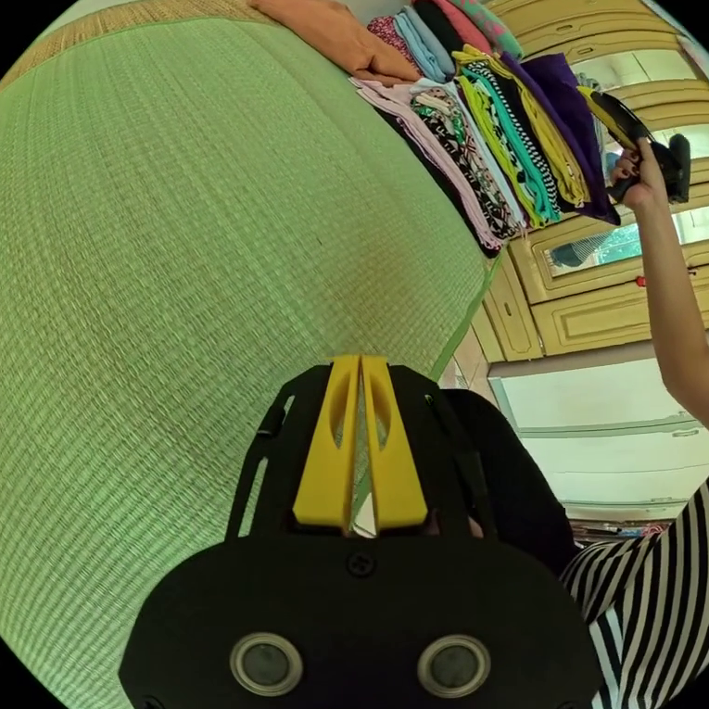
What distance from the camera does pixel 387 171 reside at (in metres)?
0.329

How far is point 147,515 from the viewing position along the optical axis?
0.110m

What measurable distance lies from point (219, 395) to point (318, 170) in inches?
9.75

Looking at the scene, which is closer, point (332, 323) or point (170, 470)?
point (170, 470)

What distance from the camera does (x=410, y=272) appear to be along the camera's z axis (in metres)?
0.307

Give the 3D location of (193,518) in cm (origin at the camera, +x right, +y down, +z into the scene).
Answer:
(-10.4, 10.2, 12.7)

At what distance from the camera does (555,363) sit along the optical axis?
132.7 centimetres

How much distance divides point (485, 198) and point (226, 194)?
1.525 feet

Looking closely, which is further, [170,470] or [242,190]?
[242,190]

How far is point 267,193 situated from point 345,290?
11.5 cm

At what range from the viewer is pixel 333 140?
10.55 inches

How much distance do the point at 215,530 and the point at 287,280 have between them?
0.191m

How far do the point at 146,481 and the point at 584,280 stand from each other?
5.454 feet

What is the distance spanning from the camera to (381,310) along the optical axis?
10.34 inches

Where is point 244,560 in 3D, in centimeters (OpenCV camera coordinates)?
(-2.5, 4.6, 4.4)

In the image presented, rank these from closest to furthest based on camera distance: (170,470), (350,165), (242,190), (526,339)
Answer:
(170,470) < (242,190) < (350,165) < (526,339)

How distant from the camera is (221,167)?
17.7 centimetres

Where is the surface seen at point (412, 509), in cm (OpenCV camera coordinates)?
(1.5, 4.1, 6.1)

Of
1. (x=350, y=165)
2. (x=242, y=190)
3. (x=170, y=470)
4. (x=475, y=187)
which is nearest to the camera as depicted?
(x=170, y=470)

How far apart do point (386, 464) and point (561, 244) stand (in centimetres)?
152.3

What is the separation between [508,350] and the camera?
1.558 meters

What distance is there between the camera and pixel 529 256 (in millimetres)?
1169

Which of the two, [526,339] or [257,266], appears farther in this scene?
[526,339]
